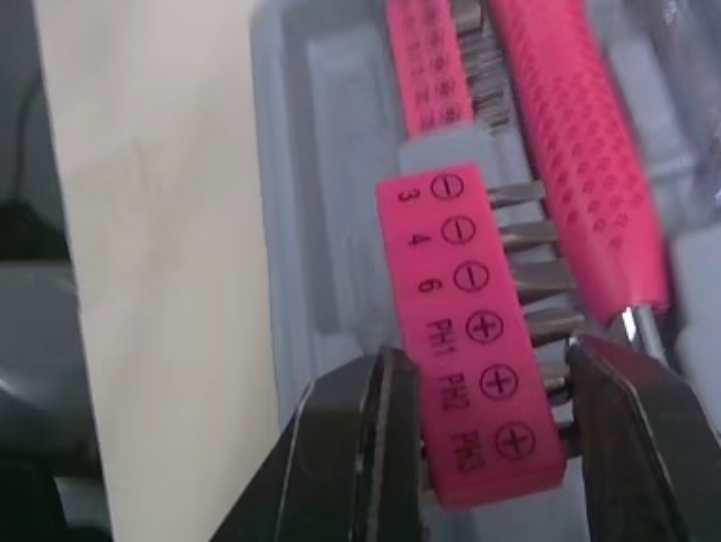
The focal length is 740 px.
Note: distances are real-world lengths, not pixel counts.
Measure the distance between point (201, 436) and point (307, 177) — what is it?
0.066 m

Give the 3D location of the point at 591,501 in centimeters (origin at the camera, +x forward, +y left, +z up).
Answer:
(8.7, -2.8, -2.8)

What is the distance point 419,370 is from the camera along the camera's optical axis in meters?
0.093

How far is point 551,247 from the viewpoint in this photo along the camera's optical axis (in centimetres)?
15.4

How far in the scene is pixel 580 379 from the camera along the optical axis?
0.296 ft

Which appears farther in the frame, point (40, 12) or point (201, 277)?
point (40, 12)

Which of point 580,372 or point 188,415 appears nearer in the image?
point 580,372

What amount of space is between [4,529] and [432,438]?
22.8 centimetres

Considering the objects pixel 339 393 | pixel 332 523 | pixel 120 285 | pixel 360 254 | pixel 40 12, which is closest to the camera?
pixel 332 523

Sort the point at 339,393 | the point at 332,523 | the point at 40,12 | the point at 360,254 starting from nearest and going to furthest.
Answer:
the point at 332,523
the point at 339,393
the point at 360,254
the point at 40,12

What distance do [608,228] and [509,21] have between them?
6.2cm

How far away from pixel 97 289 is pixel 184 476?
60 millimetres

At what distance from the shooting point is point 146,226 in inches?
8.37

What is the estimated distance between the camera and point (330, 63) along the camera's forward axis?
0.205 m

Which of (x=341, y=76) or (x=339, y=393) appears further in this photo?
(x=341, y=76)

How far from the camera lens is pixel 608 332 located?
146mm

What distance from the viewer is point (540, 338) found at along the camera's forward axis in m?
0.108

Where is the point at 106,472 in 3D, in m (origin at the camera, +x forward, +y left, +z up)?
(0.184, 0.060, -0.048)

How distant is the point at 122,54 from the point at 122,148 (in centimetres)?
3.7

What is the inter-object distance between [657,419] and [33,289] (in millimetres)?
327

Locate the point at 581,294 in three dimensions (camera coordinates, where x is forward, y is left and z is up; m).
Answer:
(0.149, -0.045, -0.005)

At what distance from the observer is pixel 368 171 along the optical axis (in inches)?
7.35

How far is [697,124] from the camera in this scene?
16.0 centimetres
